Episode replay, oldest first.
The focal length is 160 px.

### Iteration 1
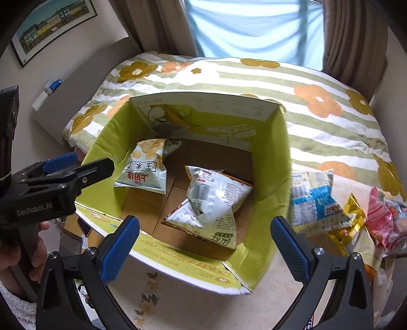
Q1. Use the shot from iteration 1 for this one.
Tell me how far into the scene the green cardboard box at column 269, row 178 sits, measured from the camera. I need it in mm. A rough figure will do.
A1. 204 mm


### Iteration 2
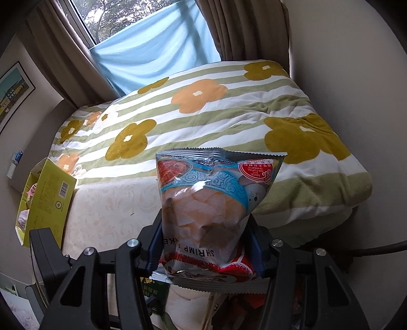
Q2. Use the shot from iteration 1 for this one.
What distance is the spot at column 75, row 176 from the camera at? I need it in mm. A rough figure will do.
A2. 93 mm

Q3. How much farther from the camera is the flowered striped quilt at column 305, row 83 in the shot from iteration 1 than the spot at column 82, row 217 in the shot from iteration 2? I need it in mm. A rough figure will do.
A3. 362 mm

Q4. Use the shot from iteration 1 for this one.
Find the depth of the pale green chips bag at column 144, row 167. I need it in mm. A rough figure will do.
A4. 265 mm

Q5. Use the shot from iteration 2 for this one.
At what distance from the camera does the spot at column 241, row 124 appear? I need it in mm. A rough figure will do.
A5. 509 mm

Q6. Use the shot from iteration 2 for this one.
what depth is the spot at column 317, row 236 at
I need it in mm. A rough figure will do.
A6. 398 mm

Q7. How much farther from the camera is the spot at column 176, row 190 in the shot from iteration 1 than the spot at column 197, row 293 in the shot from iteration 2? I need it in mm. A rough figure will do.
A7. 151 mm

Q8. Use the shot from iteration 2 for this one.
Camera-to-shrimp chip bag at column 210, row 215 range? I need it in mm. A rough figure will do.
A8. 80 mm

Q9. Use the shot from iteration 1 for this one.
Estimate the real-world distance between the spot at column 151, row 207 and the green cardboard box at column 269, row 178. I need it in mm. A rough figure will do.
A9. 219 mm

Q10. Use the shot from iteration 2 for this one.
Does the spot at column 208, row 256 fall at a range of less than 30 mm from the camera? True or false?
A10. False

